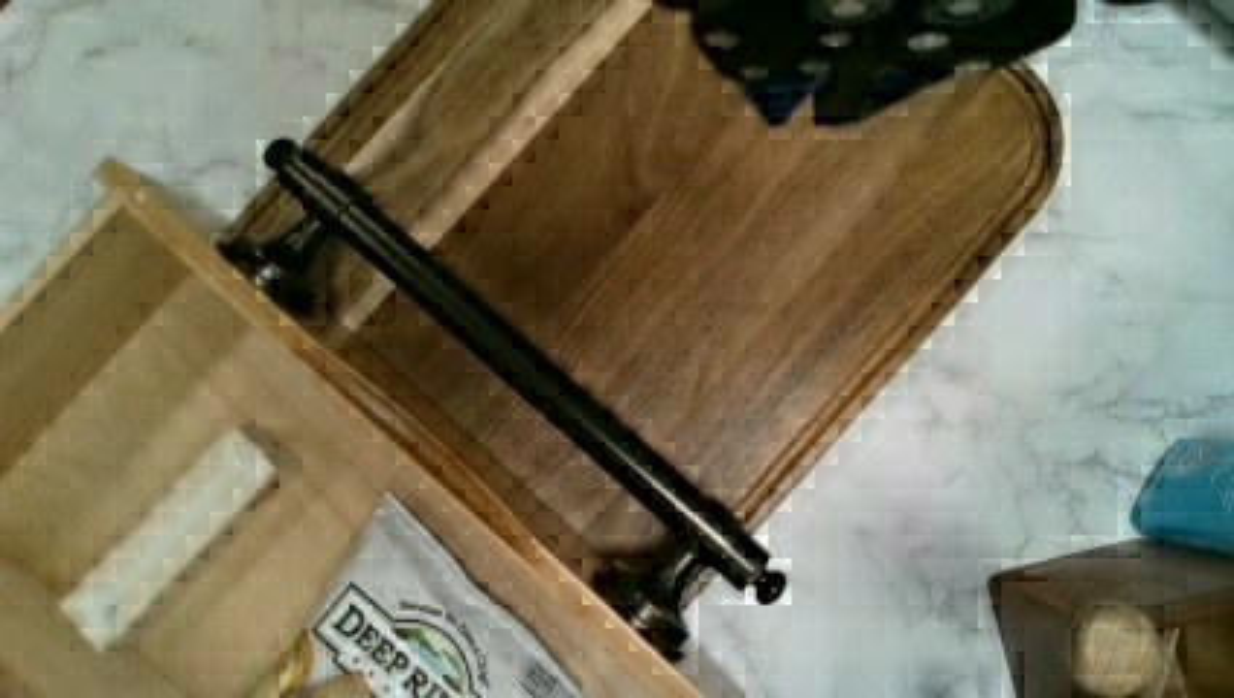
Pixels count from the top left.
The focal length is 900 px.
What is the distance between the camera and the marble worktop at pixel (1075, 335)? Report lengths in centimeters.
46.5 centimeters
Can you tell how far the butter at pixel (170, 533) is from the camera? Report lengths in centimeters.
42.2 centimeters
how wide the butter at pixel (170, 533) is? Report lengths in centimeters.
2.9 centimeters
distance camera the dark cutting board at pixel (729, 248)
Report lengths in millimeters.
464 millimeters
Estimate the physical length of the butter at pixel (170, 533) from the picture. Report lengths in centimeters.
11.7 centimeters
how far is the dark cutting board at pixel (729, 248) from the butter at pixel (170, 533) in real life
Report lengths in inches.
11.9 inches
